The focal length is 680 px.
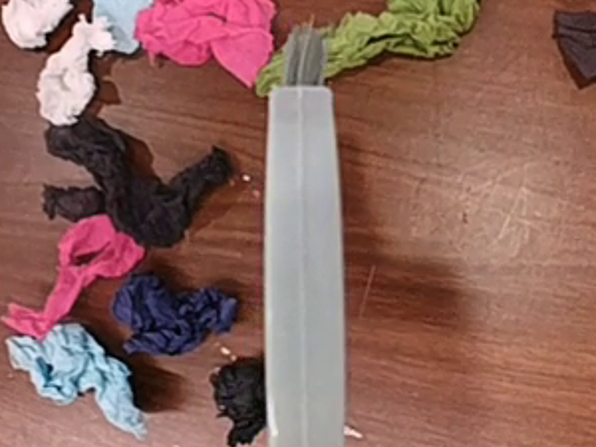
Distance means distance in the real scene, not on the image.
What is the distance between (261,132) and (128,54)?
0.077 meters

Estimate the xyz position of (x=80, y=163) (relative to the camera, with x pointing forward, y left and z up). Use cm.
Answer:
(28.9, 9.7, 2.7)

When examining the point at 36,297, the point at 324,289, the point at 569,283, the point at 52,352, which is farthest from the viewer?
the point at 36,297

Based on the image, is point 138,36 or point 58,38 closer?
point 138,36

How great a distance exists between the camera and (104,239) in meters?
0.292

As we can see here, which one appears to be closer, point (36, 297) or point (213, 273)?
point (213, 273)

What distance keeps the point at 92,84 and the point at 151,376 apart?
13.3 centimetres

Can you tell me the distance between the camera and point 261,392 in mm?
259

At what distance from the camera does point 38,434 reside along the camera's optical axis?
29.8 cm

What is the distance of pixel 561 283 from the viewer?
0.815 ft

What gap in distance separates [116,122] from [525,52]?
0.181m

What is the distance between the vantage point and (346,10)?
0.903 feet

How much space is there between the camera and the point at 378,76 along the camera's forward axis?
0.270 meters

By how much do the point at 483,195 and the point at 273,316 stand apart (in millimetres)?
191

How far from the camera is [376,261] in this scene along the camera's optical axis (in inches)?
10.48

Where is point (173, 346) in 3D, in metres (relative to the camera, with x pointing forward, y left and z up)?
(0.273, 0.051, -0.051)

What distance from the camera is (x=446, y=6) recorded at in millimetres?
256

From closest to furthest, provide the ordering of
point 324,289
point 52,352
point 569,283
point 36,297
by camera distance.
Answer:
point 324,289 < point 569,283 < point 52,352 < point 36,297

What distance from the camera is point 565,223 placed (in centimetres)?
24.9

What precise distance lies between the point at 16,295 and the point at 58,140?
0.078m

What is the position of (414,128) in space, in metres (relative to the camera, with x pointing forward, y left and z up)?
(0.266, -0.046, 0.038)

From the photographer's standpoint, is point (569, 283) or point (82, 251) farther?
point (82, 251)
